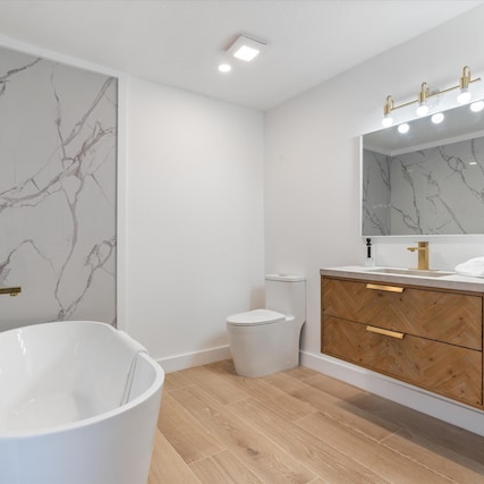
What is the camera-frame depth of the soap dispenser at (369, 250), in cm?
241.4
